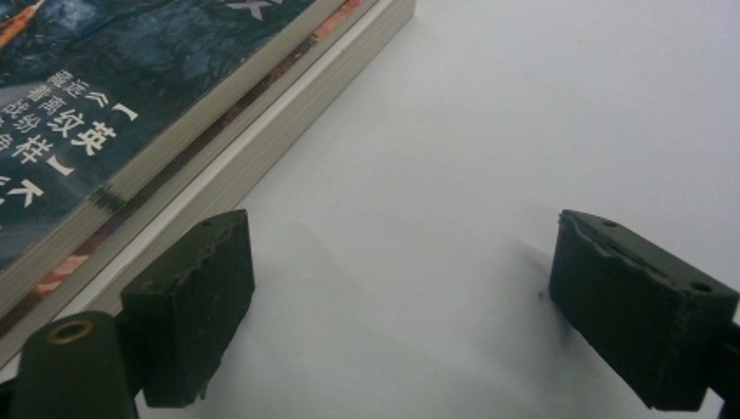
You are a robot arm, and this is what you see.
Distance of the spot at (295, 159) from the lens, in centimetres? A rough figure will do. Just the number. 12
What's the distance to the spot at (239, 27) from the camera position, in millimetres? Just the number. 102
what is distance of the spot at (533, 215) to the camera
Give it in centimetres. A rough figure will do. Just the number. 11
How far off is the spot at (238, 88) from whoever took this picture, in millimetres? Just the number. 97
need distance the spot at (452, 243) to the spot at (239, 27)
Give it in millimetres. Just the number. 83
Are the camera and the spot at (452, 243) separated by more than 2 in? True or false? true
